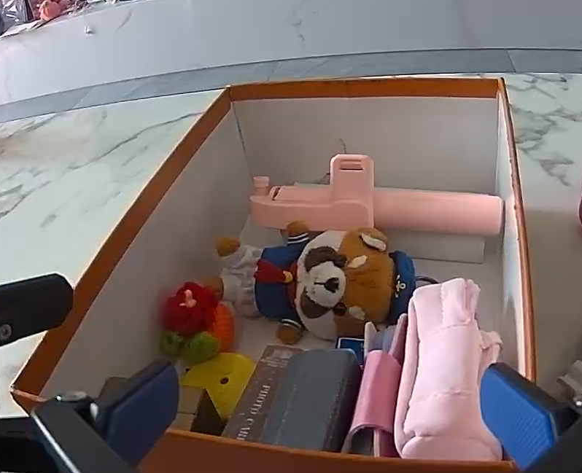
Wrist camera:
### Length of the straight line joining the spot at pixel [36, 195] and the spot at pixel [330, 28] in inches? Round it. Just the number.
60

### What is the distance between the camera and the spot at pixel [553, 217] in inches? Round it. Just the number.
15

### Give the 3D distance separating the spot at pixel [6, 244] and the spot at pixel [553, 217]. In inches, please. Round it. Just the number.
20

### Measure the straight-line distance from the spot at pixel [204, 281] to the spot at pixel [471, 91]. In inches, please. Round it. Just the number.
9

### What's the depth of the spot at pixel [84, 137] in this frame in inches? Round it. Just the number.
27

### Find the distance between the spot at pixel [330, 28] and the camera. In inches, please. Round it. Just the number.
74

